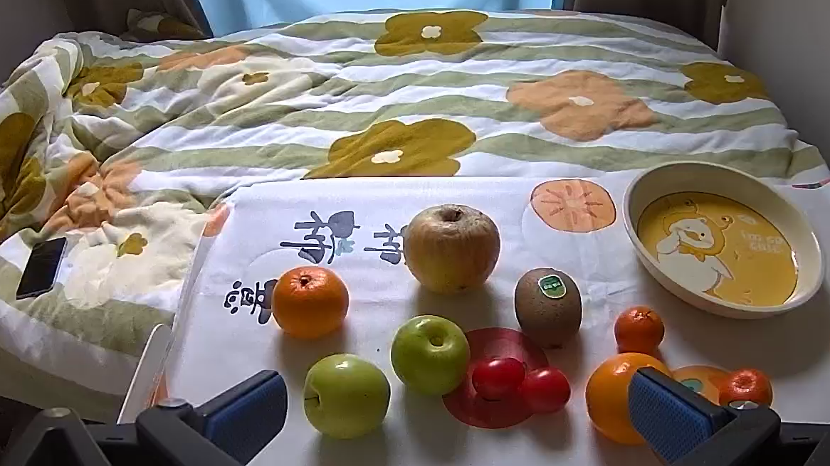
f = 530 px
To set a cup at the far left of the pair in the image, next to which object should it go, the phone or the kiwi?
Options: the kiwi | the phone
the phone
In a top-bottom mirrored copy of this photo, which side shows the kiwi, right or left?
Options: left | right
right
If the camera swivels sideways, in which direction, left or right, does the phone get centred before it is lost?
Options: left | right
left
